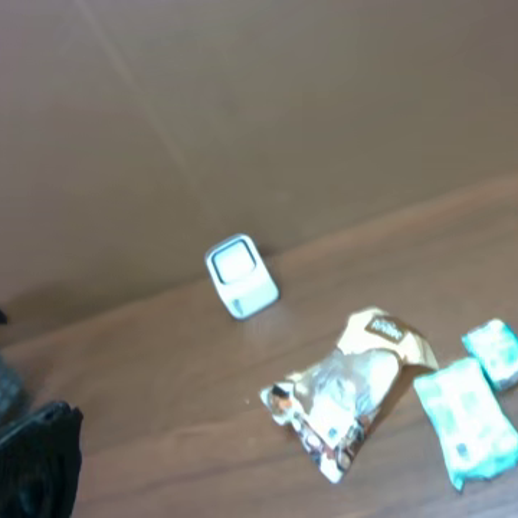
Looking at the picture, what's the actual width of the green packet at pixel (484, 448), in inches?
Answer:
approximately 2.7 inches
What is the length of the green packet at pixel (484, 448) at its widest or tallest, whichever is longer, in inches?
Answer:
approximately 4.7 inches
Tell me how far into the scene the green packet at pixel (484, 448) sits, measured from the camera. [inches]
Answer:
approximately 18.0 inches
